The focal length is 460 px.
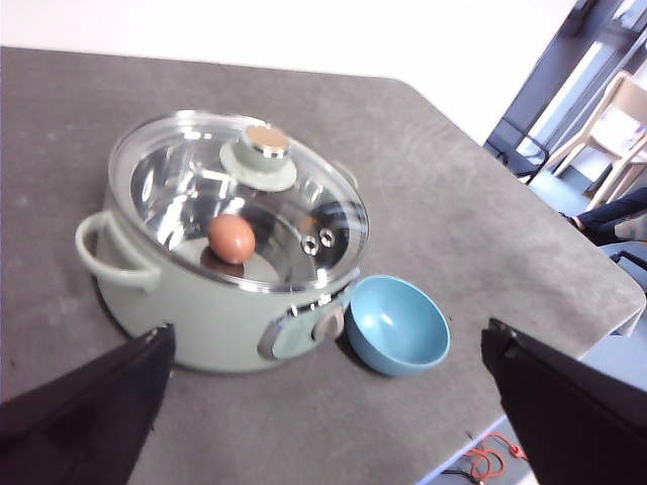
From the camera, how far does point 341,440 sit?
16.94 inches

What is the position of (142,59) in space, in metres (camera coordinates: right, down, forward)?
(-0.325, -0.317, 0.792)

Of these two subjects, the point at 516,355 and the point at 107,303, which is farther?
the point at 107,303

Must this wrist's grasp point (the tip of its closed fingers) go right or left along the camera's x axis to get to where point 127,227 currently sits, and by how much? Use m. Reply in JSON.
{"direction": "left", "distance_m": 0.151}

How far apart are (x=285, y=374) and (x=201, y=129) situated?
25.8cm

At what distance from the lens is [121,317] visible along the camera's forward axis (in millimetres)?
391

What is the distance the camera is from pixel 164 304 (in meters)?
0.355

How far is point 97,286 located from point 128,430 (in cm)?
39.1

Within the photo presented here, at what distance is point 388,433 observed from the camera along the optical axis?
0.454m

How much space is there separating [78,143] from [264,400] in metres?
0.407

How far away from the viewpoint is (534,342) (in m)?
0.114

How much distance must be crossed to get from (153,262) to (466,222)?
59.8cm

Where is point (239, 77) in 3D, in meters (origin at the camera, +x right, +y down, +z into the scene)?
(-0.176, -0.317, 0.879)

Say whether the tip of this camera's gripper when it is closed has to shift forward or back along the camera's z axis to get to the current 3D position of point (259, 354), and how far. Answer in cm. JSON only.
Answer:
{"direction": "forward", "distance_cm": 26.0}

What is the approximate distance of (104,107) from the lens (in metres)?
0.658

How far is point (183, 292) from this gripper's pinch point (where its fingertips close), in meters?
0.237

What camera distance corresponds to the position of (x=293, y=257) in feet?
1.669

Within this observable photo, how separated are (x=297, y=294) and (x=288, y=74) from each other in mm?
735

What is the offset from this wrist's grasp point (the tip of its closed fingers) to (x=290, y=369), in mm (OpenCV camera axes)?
(-41, 101, 332)

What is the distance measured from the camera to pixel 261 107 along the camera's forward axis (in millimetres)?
828

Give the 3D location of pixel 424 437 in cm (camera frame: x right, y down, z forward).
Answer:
(9.4, 19.6, 46.6)

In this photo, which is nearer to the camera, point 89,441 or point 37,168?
point 89,441

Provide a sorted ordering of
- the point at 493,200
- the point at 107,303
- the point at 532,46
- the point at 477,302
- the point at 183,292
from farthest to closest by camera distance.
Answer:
the point at 532,46 > the point at 493,200 > the point at 477,302 > the point at 107,303 > the point at 183,292

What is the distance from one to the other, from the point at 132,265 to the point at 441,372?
14.32 inches

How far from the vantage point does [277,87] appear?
2.993ft

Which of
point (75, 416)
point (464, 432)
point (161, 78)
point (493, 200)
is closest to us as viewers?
point (75, 416)

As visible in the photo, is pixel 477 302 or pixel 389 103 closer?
pixel 477 302
